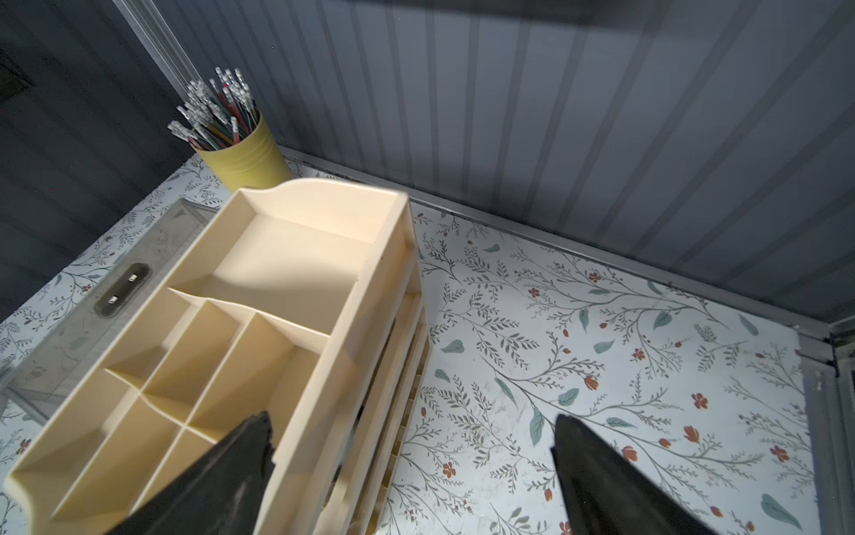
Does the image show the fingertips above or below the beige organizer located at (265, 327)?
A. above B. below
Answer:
B
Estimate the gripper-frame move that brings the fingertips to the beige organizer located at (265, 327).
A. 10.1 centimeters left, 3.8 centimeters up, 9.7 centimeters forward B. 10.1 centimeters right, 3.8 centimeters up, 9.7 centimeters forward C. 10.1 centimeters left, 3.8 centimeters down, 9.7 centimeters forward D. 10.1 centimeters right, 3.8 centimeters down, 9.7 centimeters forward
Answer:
C
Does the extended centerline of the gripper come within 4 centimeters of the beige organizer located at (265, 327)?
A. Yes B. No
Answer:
B
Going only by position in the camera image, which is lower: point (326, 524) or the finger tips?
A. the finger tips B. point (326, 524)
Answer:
B
